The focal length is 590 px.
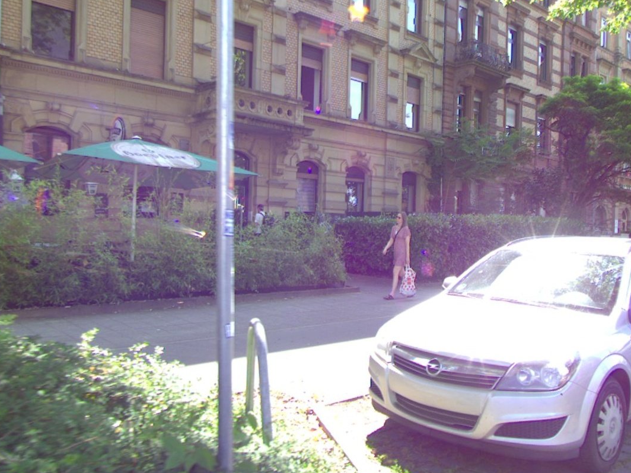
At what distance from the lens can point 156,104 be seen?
52.3ft

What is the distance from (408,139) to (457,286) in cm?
1850

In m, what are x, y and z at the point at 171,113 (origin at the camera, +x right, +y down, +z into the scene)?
(-4.01, -3.29, 16.20)

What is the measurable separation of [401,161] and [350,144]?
109 inches

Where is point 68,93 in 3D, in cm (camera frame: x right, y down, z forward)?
(-611, -342, 1434)

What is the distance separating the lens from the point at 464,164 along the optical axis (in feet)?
73.6

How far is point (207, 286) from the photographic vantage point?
1020 centimetres

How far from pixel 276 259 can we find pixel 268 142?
757 cm

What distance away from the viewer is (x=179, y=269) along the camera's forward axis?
9.93m

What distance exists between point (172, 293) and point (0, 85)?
23.7 ft

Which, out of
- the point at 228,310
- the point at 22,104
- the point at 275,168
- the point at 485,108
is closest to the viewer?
the point at 228,310

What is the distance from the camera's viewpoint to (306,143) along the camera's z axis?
19.7 metres

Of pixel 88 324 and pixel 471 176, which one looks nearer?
pixel 88 324

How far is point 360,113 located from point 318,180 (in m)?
3.61

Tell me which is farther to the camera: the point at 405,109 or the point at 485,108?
the point at 485,108

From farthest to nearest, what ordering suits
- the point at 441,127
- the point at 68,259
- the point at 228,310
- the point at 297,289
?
the point at 441,127 → the point at 297,289 → the point at 228,310 → the point at 68,259

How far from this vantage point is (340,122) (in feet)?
67.3

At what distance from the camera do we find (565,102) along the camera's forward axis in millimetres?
21047

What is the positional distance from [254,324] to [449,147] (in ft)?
53.6

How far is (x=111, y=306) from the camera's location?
901 centimetres

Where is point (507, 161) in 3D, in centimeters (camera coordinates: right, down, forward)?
(694, -261, 2146)

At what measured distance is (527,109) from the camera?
29486mm

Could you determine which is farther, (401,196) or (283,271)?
(401,196)
